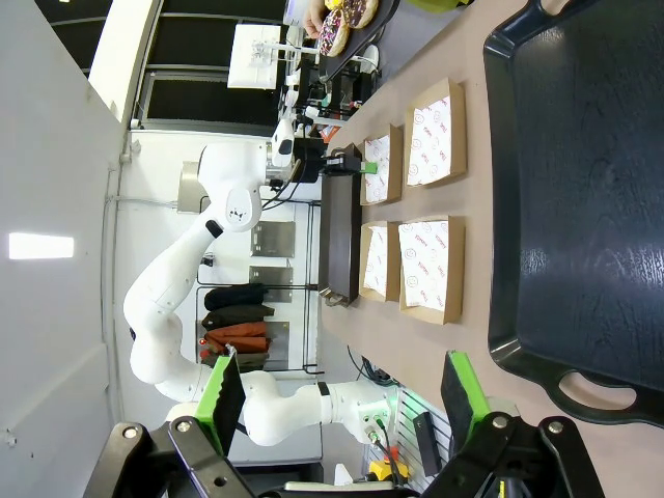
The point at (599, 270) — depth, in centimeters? 27.2 cm.
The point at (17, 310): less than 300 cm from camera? Yes.
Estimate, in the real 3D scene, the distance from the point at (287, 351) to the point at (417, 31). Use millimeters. 3505 mm.
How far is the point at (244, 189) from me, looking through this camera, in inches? 26.9 in.
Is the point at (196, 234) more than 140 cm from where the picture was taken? No.
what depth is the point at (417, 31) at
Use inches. 88.2 in.
